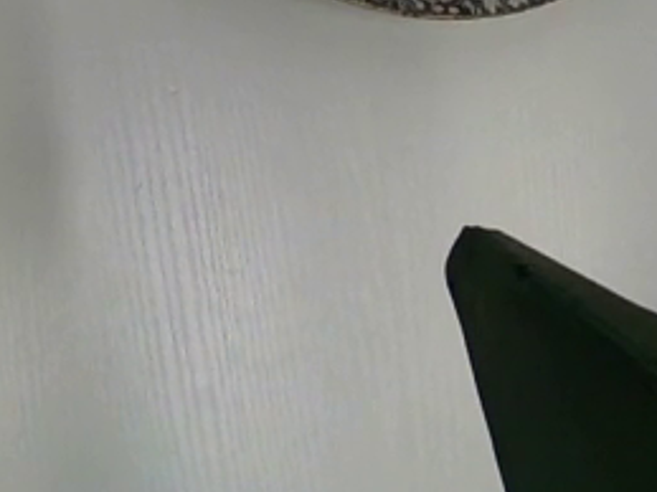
Looking from the camera, how much further away is point column 602, row 6 than point column 153, row 49, in cm?
roughly 5.7 cm

What's the distance between point column 216, row 287 and point column 602, row 6, in cm?
roughly 19.1 cm

Give the 3D distance separating point column 153, row 49 and point column 396, row 358. (in cm)
roughly 15.1 cm

Estimate the real-world distance between point column 333, row 128 and point column 252, row 16. (in cm)
roughly 5.2 cm

Less than 80 cm from the camera: is that where point column 333, row 128 is?
yes

Find the distance between point column 216, row 287 and the camera. (in cm)
roughly 36.8 cm

Has point column 216, row 386 got more than 20 cm of space between it and the camera?
yes

What distance is point column 396, row 358 from the camera at, in cm?
roughly 39.5 cm

